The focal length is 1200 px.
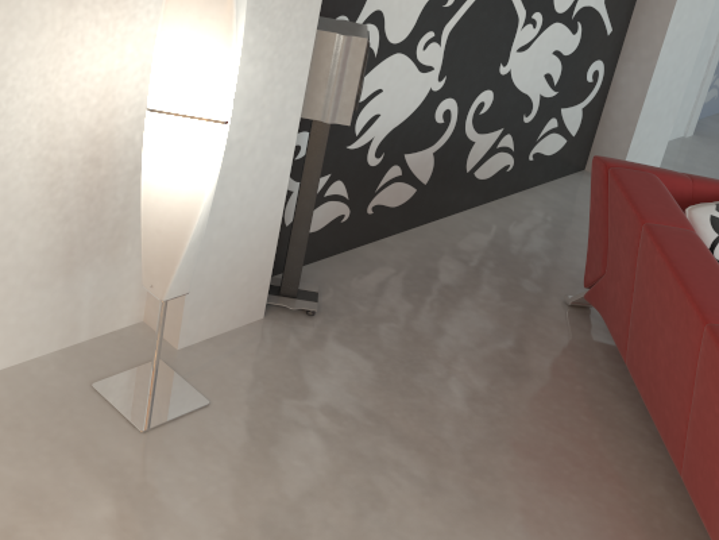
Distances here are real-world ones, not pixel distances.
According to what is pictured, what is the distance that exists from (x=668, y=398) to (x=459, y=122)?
5.59 feet

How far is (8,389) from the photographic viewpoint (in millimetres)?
3802

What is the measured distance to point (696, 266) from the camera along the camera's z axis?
381cm

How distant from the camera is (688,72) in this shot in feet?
19.8

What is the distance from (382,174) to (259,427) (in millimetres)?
1401

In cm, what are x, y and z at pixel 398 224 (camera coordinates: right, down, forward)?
(17, -20, 516)

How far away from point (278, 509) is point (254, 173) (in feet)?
3.64

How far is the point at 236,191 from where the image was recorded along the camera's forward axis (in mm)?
3968

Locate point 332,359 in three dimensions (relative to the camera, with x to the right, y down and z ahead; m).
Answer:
(-0.10, 0.32, 4.29)

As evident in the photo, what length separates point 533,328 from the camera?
4.73 metres

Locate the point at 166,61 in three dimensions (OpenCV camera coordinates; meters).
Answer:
(-0.53, -0.57, 3.21)

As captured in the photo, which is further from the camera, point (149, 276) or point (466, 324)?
point (466, 324)

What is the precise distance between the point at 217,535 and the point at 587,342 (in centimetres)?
187

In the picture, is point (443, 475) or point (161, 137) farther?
point (443, 475)

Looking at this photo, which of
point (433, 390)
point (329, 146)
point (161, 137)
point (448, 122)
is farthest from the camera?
point (448, 122)

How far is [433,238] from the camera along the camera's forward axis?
5.22m

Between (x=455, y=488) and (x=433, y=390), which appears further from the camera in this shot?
(x=433, y=390)

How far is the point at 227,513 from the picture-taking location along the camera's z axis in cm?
352

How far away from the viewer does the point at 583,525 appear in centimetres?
379

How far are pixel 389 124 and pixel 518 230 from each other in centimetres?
99

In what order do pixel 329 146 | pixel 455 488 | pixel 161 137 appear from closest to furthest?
pixel 161 137 < pixel 455 488 < pixel 329 146

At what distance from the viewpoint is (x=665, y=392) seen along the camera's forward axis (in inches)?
153

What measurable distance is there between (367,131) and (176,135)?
4.81 ft
